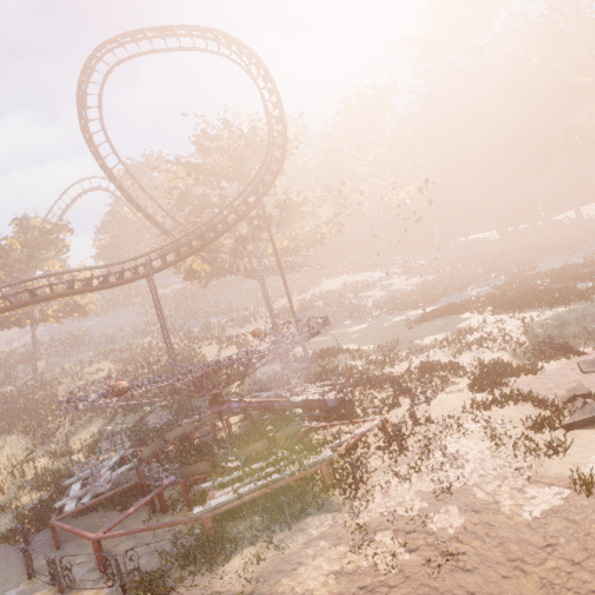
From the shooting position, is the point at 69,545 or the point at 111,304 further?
the point at 111,304

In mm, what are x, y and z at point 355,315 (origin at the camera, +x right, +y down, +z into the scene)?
(5559, 1647, 42325)

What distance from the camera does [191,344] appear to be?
4642cm

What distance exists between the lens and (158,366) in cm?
3899

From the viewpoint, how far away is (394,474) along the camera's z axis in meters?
11.4

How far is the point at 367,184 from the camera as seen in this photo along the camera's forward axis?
6305 cm

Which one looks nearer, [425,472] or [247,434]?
[425,472]

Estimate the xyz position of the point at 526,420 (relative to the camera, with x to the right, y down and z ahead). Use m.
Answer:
(6.38, 3.40, 12.41)

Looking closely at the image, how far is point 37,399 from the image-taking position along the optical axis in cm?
3802

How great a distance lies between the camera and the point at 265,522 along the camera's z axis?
10.3 m

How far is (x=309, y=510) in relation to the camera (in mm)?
10672

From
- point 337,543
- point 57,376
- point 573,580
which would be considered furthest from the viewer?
point 57,376

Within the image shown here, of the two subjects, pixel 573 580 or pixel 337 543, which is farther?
pixel 337 543

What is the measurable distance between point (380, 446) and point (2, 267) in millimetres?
39583

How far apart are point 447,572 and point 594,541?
8.53ft

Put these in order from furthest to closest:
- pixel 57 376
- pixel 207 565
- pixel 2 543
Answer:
pixel 57 376, pixel 2 543, pixel 207 565

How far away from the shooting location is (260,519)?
11.0m

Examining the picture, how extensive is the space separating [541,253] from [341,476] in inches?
1922

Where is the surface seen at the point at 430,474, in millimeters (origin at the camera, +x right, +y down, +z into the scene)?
(3245, 4301, 10972)

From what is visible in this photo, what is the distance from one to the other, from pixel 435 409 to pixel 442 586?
839 centimetres

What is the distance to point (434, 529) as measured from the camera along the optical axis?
876 cm

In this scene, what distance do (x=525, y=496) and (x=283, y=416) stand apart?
31.7ft

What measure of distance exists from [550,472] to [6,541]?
54.4 feet
